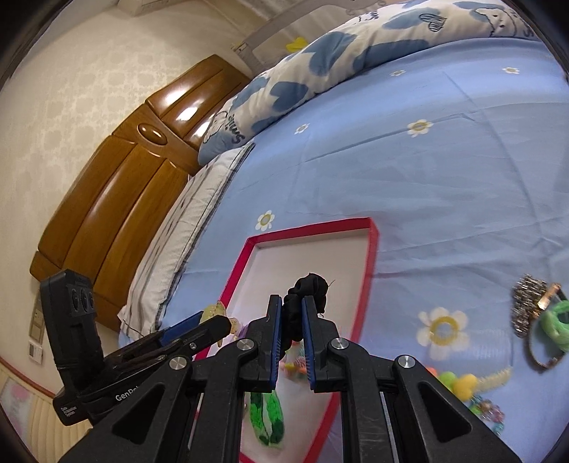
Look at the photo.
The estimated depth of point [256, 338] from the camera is 0.083 m.
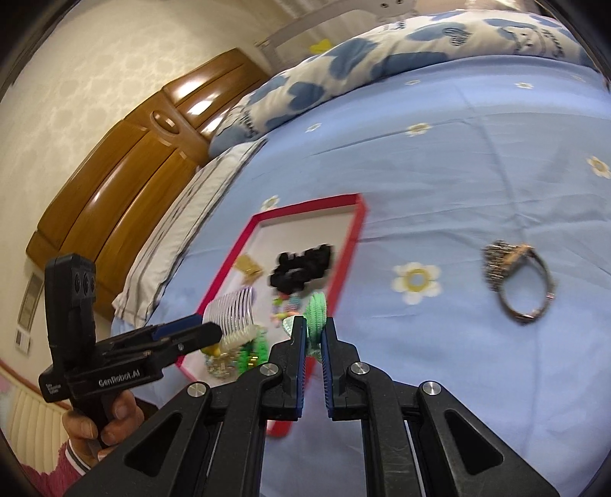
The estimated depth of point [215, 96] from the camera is 1.046 m.
